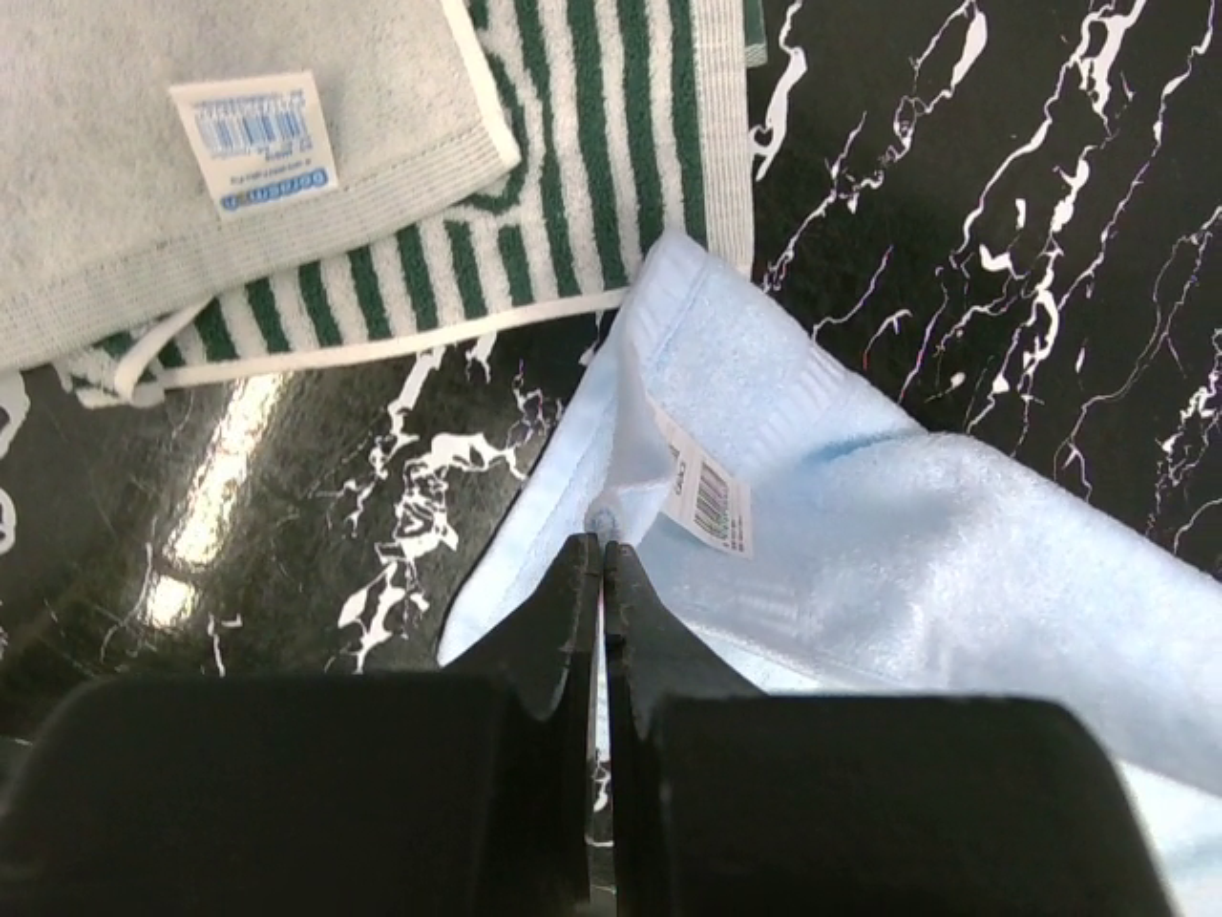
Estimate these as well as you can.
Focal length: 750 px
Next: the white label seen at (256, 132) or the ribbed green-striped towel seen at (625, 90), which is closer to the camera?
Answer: The white label
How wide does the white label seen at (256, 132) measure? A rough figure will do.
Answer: ~3 cm
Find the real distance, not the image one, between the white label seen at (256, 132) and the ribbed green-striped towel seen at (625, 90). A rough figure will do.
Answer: ~11 cm
